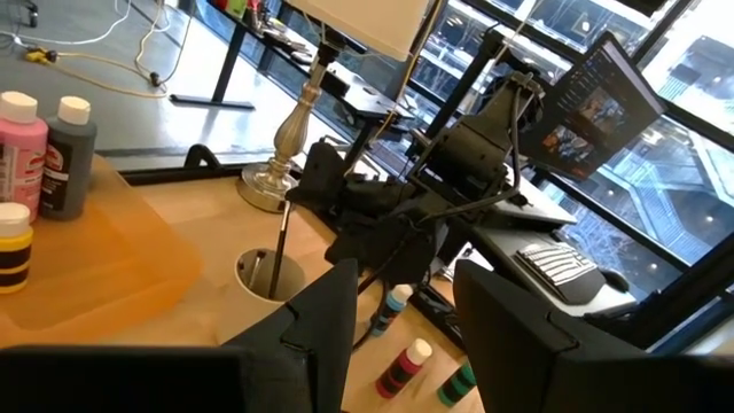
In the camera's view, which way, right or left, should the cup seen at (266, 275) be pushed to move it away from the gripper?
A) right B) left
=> B)
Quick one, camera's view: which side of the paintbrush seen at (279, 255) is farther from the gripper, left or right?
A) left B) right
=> A)
